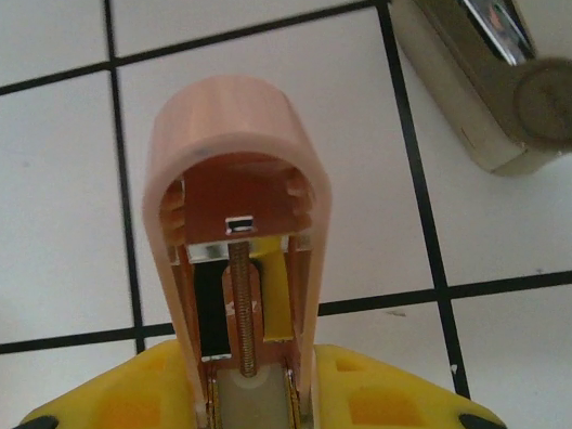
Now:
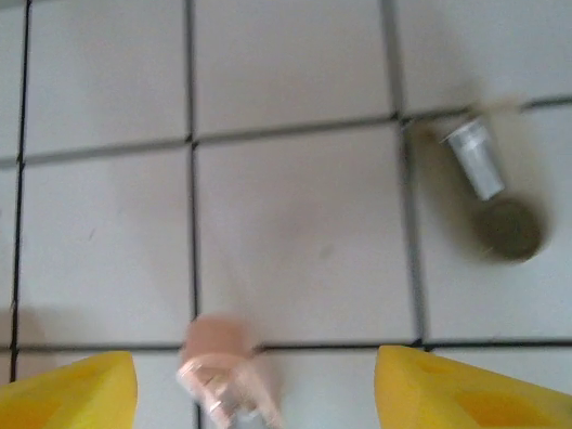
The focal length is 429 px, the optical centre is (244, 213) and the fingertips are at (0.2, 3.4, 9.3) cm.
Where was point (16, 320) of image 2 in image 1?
out of view
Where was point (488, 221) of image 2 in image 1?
[518, 102]
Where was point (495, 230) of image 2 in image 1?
[530, 113]
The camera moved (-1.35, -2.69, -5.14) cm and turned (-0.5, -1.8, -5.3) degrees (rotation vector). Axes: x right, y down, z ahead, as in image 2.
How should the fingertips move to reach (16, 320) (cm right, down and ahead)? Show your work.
In image 1: out of view, so can't triangulate
Estimated depth ≈ 22.2 cm
Right of the camera = (x − centre x) × depth ÷ focal length = (16 − 244) × 22.2 ÷ 429 = -11.8 cm
Down from the camera = (y − centre y) × depth ÷ focal length = (320 − 213) × 22.2 ÷ 429 = 5.5 cm
Offset = (right, down, depth) − fingertips = (-11.8, 5.5, 22.2) − (0.2, 3.4, 9.3) = (-12.0, 2.1, 12.9) cm
Between the fingers? no
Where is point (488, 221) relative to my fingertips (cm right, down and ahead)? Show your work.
In image 1: (518, 102)
Lens distortion: small
With the camera's turn undone = (518, 102) rotated by (0.5, 1.8, 5.3) degrees = (548, 123)
Disparity in y = 123 − 221 = -98 px
Pixels from centre = 123 − 213 = -90 px
Depth = (focal length × move down − pixels from centre × move ahead) ÷ disparity = (429 × (-2.69) − (-90) × (-5.14)) ÷ (-98) = (-1154.01 − 462.6) ÷ (-98) = -1616.61 ÷ (-98) = 16.5 cm
Right of the camera = (x − centre x) × depth ÷ focal length = (488 − 244) × 16.5 ÷ 429 = 9.4 cm
Down from the camera = (y − centre y) × depth ÷ focal length = (221 − 213) × 16.5 ÷ 429 = 0.3 cm
Offset = (right, down, depth) − fingertips = (9.4, 0.3, 16.5) − (0.2, 3.4, 9.3) = (9.2, -3.1, 7.2) cm
Between the fingers? no
